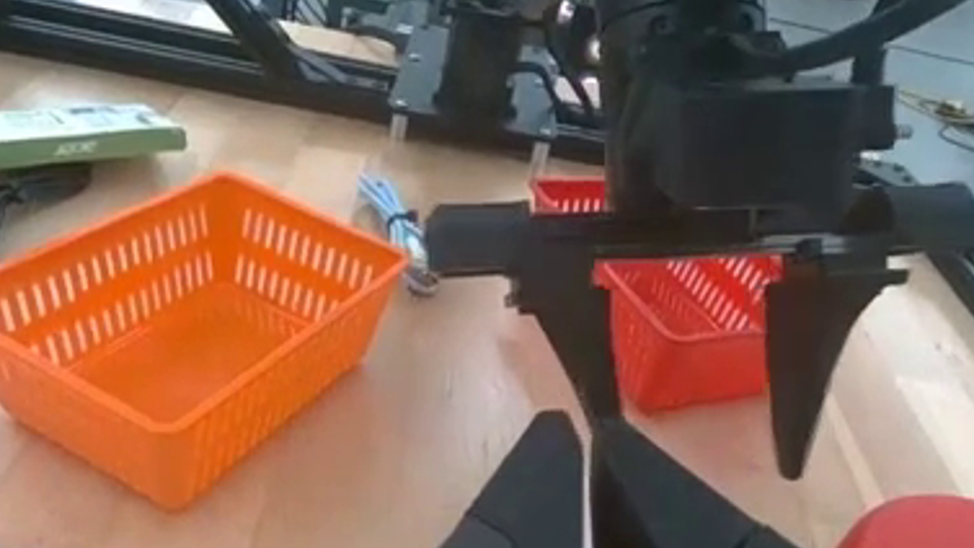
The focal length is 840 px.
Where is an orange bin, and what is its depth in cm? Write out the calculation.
Position in the image: (156, 337)
Edge pixels: (30, 426), (295, 205)
Span in the image = sqrt((295 - 30)^2 + (426 - 205)^2) = 345 px
True span ≈ 15.0 cm
Distance from the camera = focal length * true span / span in the image = 840 * 15.0 / 345 = 36.5 cm
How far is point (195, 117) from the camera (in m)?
0.580
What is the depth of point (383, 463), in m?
0.355
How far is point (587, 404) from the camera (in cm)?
28.7
